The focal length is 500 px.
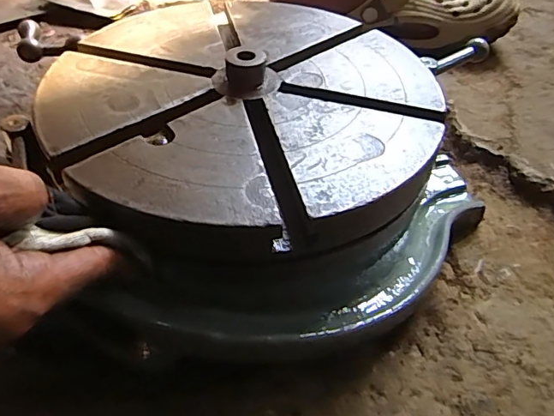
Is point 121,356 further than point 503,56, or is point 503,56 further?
point 503,56

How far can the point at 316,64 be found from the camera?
12.76 inches

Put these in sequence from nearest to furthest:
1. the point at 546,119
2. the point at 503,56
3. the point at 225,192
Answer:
the point at 225,192 → the point at 546,119 → the point at 503,56

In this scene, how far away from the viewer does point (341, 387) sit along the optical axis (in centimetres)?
29.6

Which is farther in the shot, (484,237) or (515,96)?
(515,96)

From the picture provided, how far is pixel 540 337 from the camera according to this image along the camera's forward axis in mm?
322

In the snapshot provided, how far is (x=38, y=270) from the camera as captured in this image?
0.190 m

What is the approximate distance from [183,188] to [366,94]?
0.135 meters

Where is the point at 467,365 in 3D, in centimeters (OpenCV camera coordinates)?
(11.5, 9.5, 30.6)

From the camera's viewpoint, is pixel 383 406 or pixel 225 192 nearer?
pixel 225 192

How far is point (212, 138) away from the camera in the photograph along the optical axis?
264 mm

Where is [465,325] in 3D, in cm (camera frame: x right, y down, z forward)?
(12.2, 7.5, 32.7)

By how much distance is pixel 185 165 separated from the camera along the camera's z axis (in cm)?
24.8

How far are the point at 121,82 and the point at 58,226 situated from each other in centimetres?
11.5

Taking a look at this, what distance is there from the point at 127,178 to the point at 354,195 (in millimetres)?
109

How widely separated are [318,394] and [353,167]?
13.4cm

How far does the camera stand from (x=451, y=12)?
51.6 cm

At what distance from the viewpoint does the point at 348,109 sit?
0.290 m

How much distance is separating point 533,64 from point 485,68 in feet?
0.180

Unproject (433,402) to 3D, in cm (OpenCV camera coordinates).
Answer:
(8.9, 11.0, 29.1)

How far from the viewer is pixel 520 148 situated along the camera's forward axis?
0.428m

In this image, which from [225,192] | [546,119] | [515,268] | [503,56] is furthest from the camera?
[503,56]

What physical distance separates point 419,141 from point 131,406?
0.213 metres
